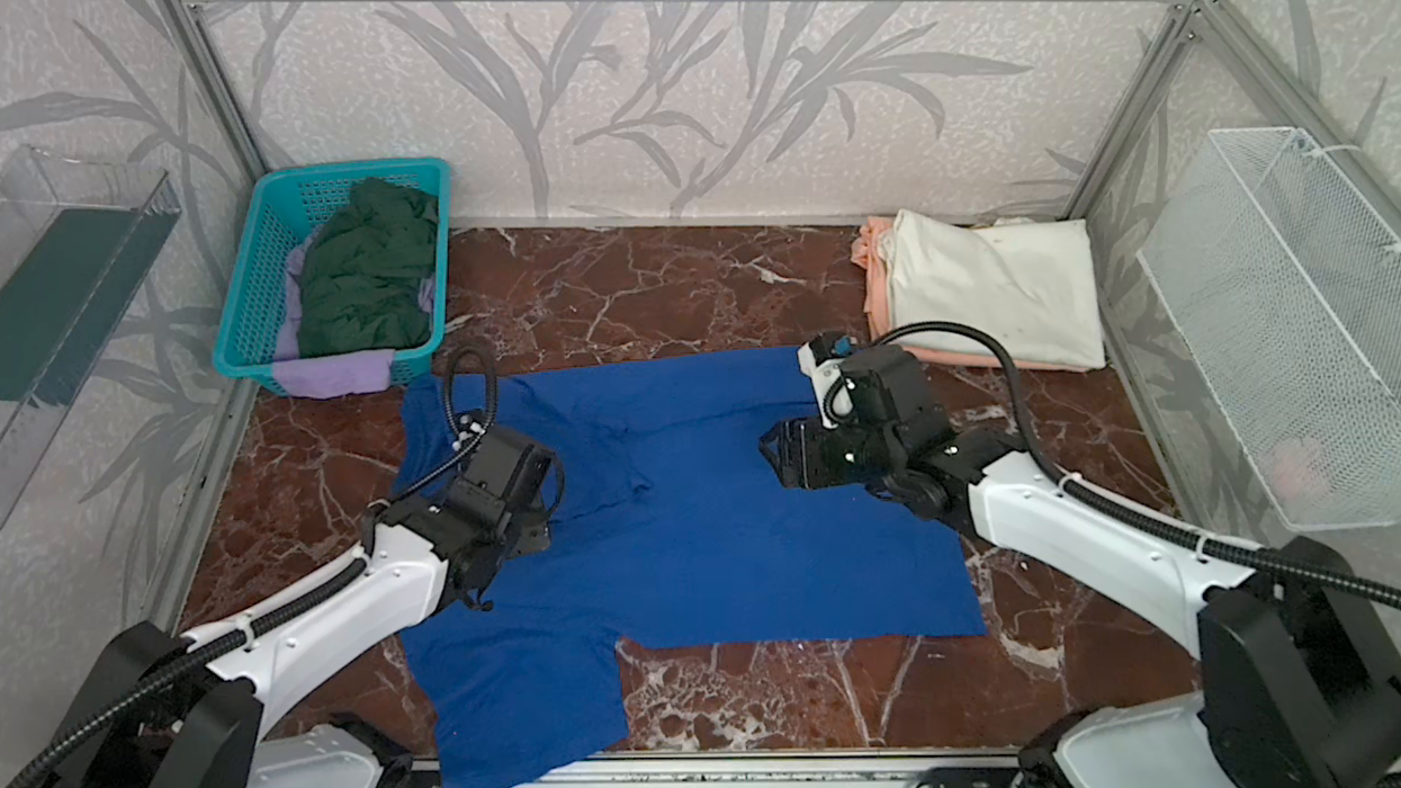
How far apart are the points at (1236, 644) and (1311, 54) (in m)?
0.71
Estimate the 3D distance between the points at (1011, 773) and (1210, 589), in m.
0.41
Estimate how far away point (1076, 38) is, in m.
1.06
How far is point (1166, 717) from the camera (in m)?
0.54
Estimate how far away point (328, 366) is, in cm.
97.1
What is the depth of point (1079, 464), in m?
0.99
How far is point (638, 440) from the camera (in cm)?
100.4
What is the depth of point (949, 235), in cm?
114.9
